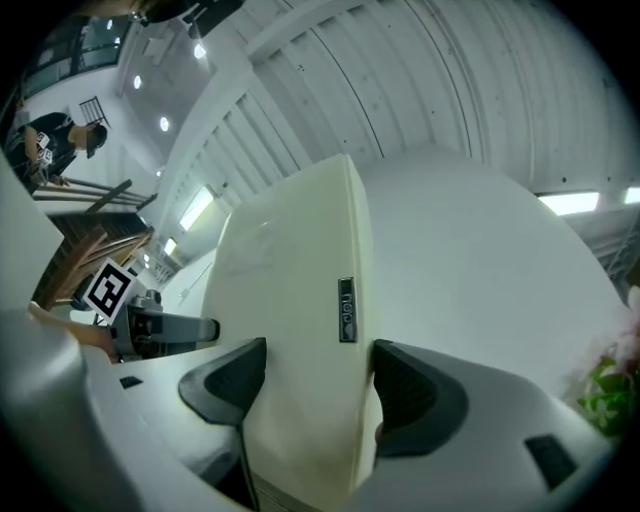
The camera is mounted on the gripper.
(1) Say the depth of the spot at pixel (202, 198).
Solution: 156.0 cm
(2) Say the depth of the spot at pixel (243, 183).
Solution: 174.2 cm
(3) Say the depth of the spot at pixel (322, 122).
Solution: 113.2 cm
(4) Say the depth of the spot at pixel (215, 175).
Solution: 174.5 cm
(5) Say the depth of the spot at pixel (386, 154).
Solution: 118.9 cm
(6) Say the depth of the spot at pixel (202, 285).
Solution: 103.8 cm
